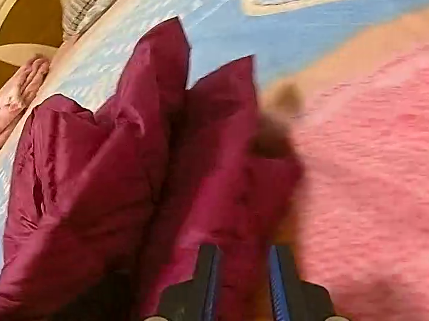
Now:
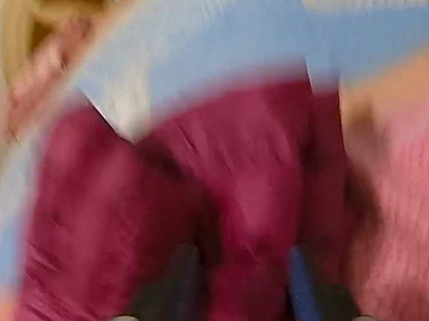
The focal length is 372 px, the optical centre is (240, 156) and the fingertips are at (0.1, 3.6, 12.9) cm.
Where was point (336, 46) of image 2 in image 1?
[274, 45]
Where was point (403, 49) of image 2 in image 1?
[334, 35]
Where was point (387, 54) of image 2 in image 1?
[319, 41]
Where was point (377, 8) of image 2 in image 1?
[310, 8]
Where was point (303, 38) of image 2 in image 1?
[245, 43]
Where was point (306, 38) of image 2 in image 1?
[247, 42]
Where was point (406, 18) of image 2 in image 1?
[335, 12]
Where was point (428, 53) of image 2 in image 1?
[352, 39]
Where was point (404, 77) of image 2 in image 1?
[327, 62]
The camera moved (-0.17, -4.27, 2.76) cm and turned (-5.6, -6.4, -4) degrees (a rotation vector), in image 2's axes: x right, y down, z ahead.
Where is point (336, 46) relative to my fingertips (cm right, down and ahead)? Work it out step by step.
Match in image 1: (274, 45)
Lens distortion: small
Corrected for the turn = (274, 45) rotated by (5.6, 6.4, 4) degrees = (328, 6)
Parallax in y = 6 - 46 = -40 px
Pixels from centre = 6 - 156 = -150 px
Depth = (focal length * move down - pixels from centre * move ahead) / parallax = (372 * (-4.27) - (-150) * 2.76) / (-40) = (-1588.44 - (-414)) / (-40) = -1174.44 / (-40) = 29.4 cm
Right of the camera ~ 8.1 cm
Down from the camera ~ -9.3 cm
From the fingertips = (right, down, depth) - fingertips = (8.1, -9.3, 29.4) - (0.1, 3.6, 12.9) = (8.0, -12.9, 16.5) cm
Between the fingers? no
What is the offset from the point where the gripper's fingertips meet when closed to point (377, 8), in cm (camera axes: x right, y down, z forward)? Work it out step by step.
Match in image 1: (310, 8)
Lens distortion: too large to triangulate
Depth ~ 28.9 cm
Right of the camera ~ 11.9 cm
Down from the camera ~ -12.9 cm
From the fingertips = (right, down, depth) - fingertips = (11.9, -12.9, 28.9) - (0.1, 3.6, 12.9) = (11.8, -16.5, 16.0) cm
Between the fingers? no
